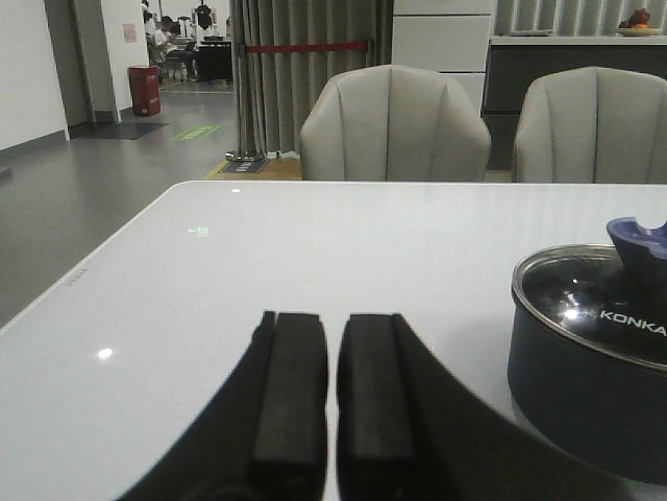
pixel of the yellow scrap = Not visible
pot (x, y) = (584, 386)
